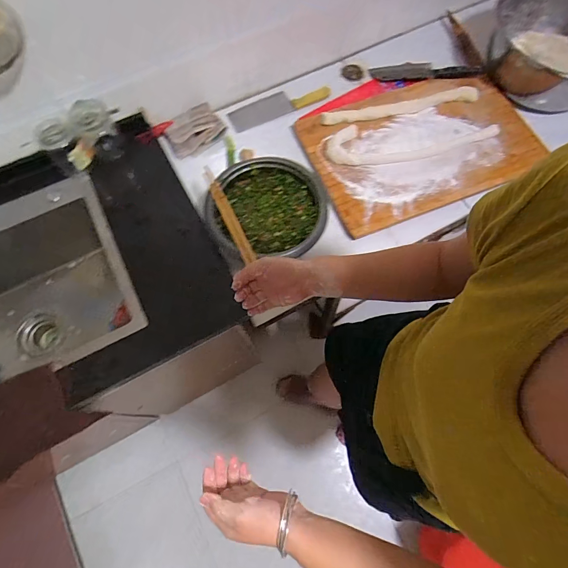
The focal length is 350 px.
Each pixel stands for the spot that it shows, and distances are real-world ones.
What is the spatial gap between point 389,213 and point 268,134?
400 millimetres

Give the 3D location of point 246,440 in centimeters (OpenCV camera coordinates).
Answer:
(-14.9, 61.3, 136.5)

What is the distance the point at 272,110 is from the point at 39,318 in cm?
85.0

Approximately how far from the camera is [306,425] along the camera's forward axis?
4.546 feet

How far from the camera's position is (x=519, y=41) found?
101.9cm

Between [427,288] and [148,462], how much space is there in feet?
4.066

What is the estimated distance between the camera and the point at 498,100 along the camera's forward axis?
3.035ft

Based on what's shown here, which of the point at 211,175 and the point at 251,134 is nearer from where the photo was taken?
the point at 211,175

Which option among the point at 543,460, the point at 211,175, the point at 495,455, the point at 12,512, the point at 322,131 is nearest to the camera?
the point at 543,460

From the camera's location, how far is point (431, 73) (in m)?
0.957

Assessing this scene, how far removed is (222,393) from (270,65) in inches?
44.22

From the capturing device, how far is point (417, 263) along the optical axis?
0.477 meters

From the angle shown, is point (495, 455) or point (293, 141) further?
point (293, 141)

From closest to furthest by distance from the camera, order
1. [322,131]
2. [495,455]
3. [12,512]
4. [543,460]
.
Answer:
1. [543,460]
2. [495,455]
3. [322,131]
4. [12,512]

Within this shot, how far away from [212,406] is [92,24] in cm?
119.6

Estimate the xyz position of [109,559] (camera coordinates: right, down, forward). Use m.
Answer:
(-0.589, 0.931, 1.178)

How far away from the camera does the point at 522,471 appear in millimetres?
239

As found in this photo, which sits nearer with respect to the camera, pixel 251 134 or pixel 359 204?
pixel 359 204

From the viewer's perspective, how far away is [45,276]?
941 mm

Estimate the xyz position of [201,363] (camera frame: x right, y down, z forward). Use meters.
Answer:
(-0.235, 0.226, 0.993)

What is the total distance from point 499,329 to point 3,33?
0.923 meters

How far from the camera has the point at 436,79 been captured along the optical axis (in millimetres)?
942

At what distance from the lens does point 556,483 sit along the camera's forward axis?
21.9 cm
